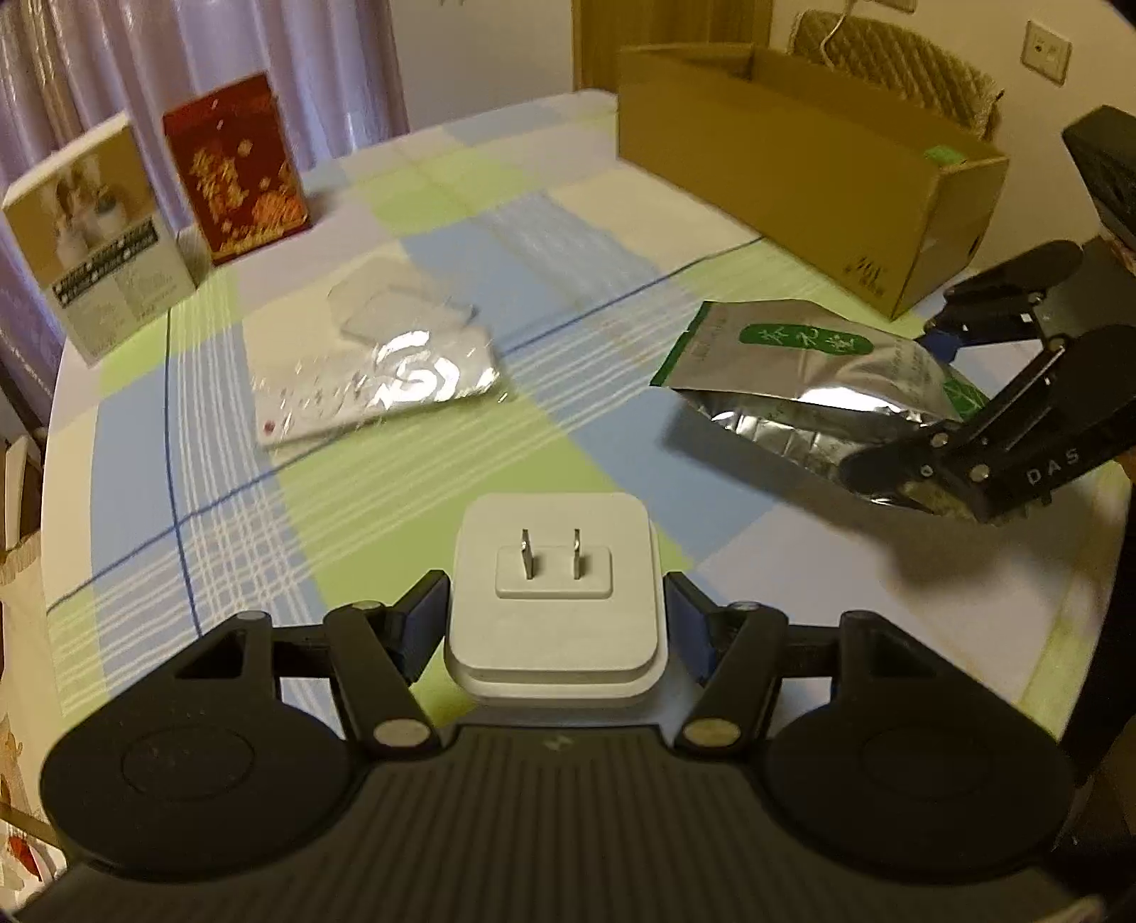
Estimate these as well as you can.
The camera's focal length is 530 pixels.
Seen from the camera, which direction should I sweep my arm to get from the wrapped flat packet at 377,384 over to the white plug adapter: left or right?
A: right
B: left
A
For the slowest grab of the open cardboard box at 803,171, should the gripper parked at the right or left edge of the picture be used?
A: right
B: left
B
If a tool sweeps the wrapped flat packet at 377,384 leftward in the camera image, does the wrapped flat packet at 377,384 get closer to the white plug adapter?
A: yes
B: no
B
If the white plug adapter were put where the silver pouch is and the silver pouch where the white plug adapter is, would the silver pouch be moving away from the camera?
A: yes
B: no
B
